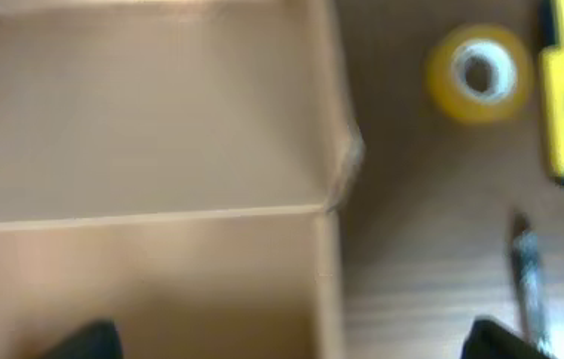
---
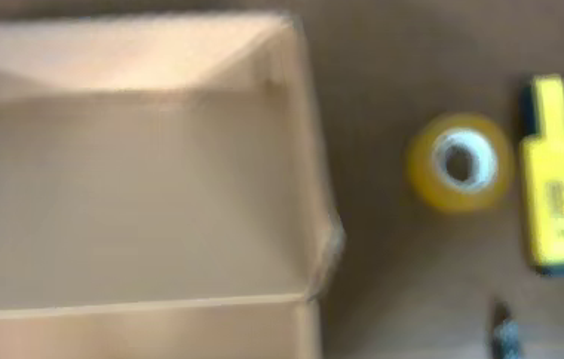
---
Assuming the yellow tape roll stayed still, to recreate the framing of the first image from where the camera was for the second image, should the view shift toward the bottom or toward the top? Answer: toward the bottom
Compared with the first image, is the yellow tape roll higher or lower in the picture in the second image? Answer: lower
